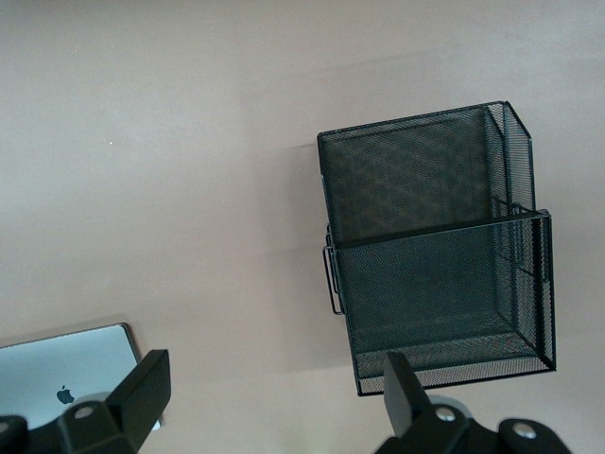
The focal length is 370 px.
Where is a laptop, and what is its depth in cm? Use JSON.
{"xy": [53, 374], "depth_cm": 63.9}
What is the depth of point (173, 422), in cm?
66.4
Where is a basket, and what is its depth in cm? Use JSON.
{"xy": [438, 251], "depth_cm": 57.3}
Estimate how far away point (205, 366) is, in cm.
63.6
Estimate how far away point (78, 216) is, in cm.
58.6
